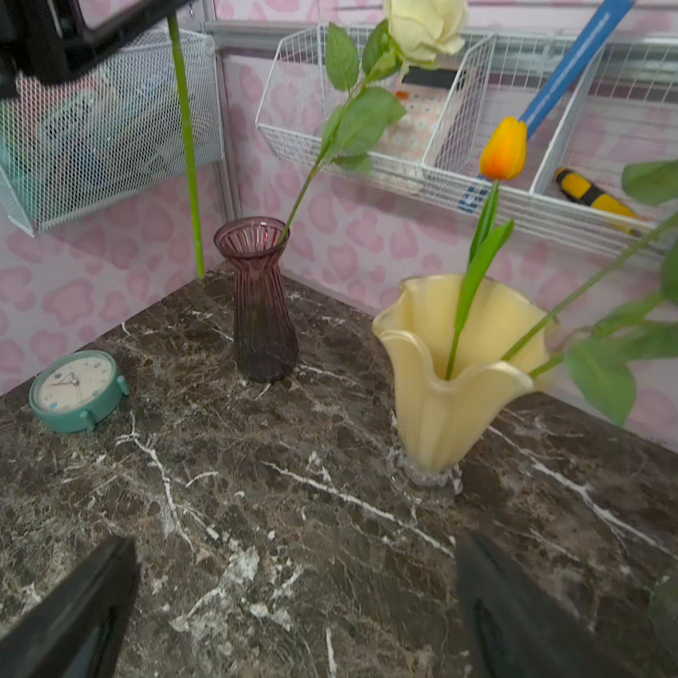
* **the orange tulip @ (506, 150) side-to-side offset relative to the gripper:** right 0.176 metres
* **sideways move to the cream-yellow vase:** right 0.135 metres
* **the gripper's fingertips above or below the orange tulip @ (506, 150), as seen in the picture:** below
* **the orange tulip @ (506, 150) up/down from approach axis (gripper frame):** up 0.078 metres
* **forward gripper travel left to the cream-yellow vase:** 0.209 metres
